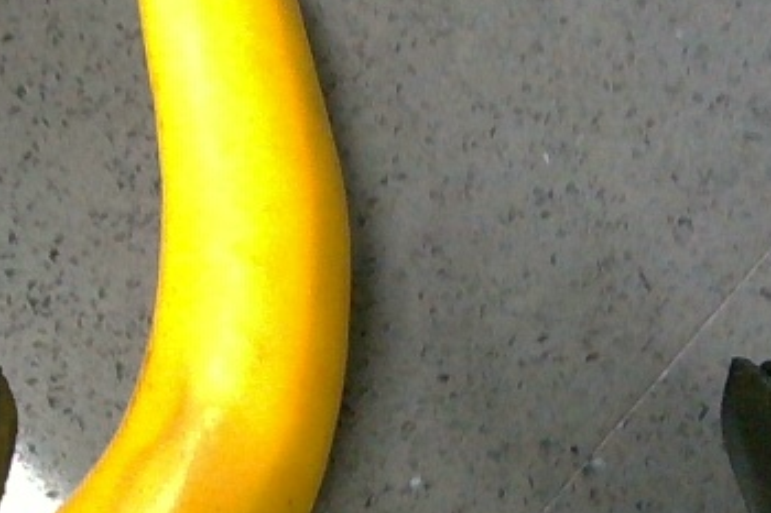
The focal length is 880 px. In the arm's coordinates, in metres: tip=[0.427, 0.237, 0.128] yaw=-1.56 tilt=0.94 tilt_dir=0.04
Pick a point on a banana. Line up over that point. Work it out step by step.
Banana: at (239, 315)
Where the gripper would land: (323, 459)
Offset right in the picture ≈ -0.016 m
Offset up in the picture ≈ 0.023 m
Picture right, in the arm's axes = (cos(yaw), sin(yaw)) = (cos(-1.56), sin(-1.56)) = (0.011, -1.000)
Picture up, in the arm's axes = (-sin(yaw), cos(yaw)) = (1.000, 0.011)
Move = offset right · picture right + offset up · picture up = -0.016 · (0.011, -1.000) + 0.023 · (1.000, 0.011) = (0.023, 0.016) m
Target = tip + move = (0.427, 0.237) + (0.023, 0.016) = (0.450, 0.253) m
Distance to move = √(0.023² + 0.016²) = 0.028 m
Lined up before moving (within 0.02 m)? 0.028 ≥ 0.02, so no
